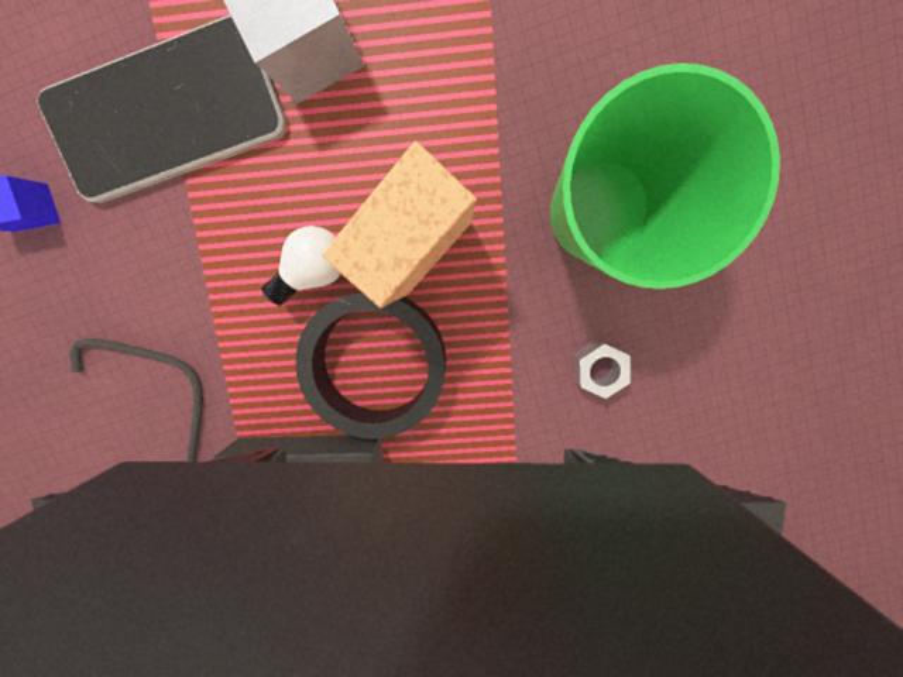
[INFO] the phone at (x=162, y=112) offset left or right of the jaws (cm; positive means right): -16.9
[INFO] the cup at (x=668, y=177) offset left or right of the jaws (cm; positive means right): 13.4
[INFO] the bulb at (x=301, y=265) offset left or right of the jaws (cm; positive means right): -7.8
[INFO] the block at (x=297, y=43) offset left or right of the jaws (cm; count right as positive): -6.8
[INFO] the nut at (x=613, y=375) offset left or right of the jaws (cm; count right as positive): 12.0
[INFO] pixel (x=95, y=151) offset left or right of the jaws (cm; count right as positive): -21.6
